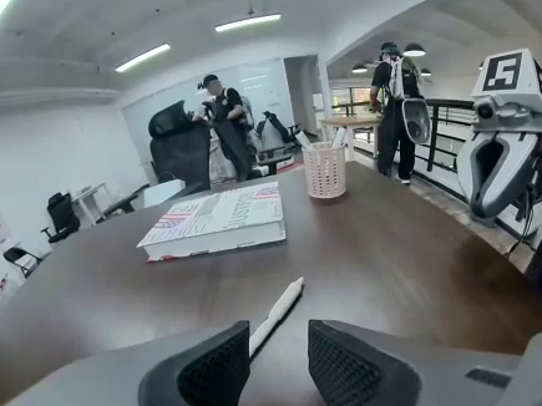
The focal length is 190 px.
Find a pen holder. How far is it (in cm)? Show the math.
Location: (324, 162)
Opposite edges: (305, 170), (344, 170)
Size in the image = 344 - 305 = 39 px
Physical size: about 7.8 cm
Distance from the camera = focal length * physical size / size in the image = 190 * 7.8 / 39 = 38.0 cm
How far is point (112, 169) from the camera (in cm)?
342.5
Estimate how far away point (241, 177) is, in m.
1.486
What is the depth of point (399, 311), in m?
0.153
